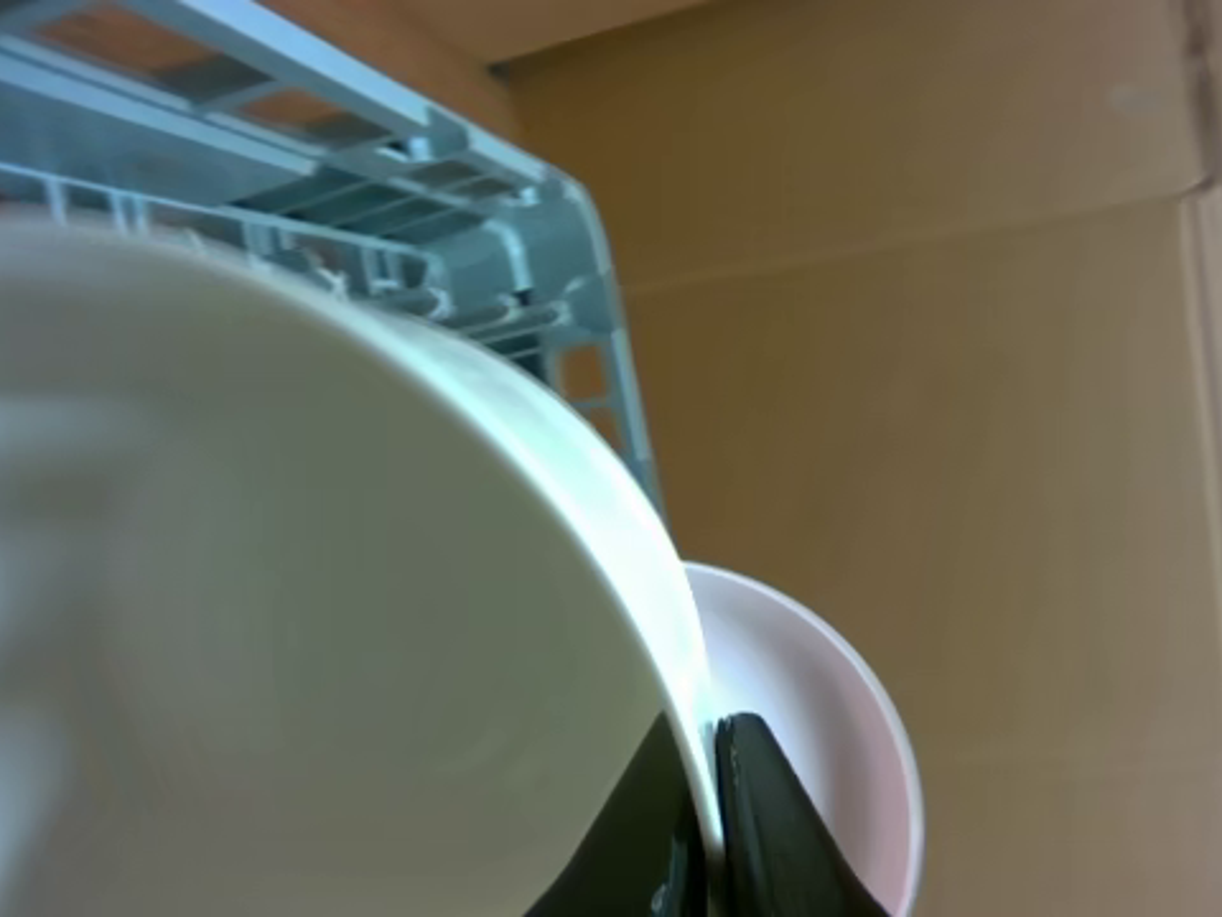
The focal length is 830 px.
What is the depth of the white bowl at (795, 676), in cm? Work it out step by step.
Real span ~ 11.9 cm
Edges: (696, 564), (923, 846)
Span in pixels = sqrt((923 - 696)**2 + (846 - 564)**2) = 362 px
Distance = focal length * real span / span in pixels = 830 * 11.9 / 362 = 27.3 cm
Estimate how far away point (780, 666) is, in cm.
27.2
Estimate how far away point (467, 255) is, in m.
0.404
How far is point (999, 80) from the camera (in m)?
0.530
